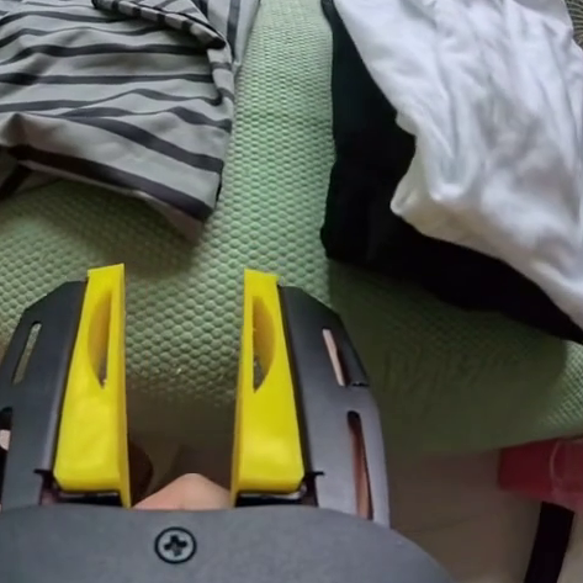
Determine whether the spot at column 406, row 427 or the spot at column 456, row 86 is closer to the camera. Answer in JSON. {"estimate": "spot at column 456, row 86"}
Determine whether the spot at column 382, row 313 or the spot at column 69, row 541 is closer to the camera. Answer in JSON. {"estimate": "spot at column 69, row 541"}
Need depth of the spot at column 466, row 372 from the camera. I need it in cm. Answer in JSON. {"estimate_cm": 26.9}
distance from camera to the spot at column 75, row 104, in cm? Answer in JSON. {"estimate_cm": 22.5}
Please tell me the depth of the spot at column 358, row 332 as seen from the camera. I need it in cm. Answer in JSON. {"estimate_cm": 24.3}
